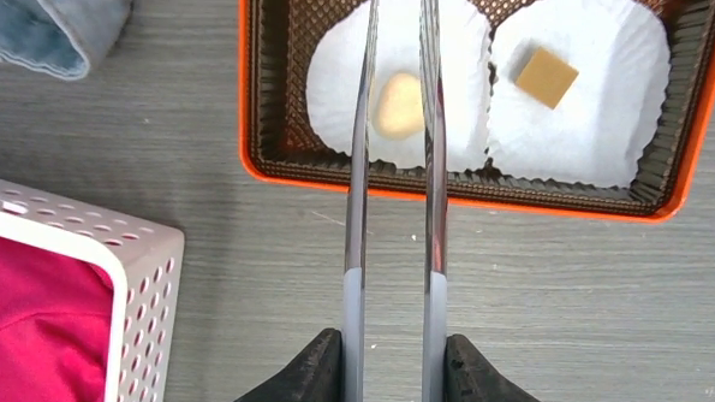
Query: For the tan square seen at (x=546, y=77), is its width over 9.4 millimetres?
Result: Yes
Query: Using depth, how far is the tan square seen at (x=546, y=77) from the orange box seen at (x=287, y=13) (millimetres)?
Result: Approximately 129 millimetres
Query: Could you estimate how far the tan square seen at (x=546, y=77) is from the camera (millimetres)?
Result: Approximately 248 millimetres
